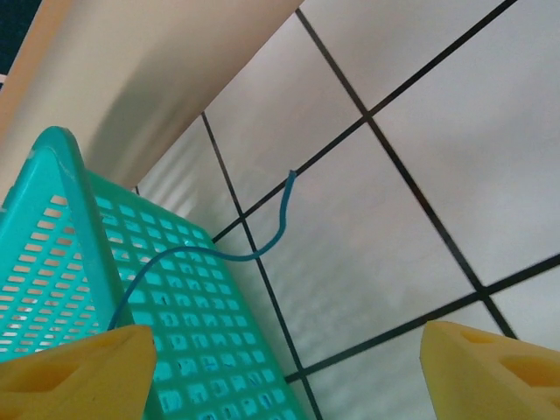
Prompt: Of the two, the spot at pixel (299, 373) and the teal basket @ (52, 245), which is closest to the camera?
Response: The spot at pixel (299, 373)

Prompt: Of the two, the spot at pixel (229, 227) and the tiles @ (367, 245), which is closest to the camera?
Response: The tiles @ (367, 245)

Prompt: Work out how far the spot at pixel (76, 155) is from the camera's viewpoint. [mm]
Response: ~151 millimetres

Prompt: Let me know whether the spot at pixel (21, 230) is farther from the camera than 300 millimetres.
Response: No

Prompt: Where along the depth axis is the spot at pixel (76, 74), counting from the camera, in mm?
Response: ~221 millimetres

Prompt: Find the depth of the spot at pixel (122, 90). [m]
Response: ~0.241 metres

